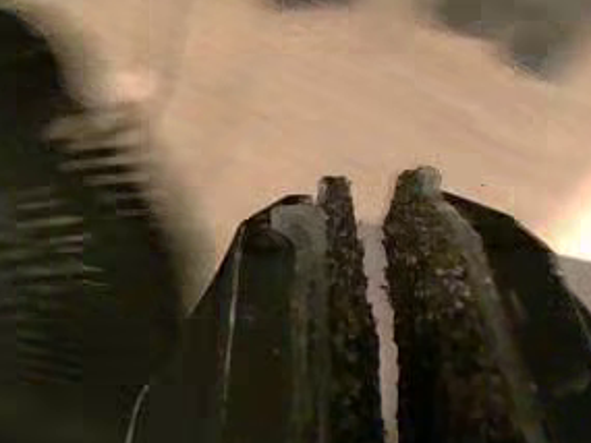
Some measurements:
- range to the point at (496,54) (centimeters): 90.9
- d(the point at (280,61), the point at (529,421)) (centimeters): 87.4
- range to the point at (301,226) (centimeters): 8.6
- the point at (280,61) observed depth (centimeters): 91.6
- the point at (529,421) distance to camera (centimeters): 6.5
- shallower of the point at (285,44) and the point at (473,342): point at (473,342)
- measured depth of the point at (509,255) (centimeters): 8.0
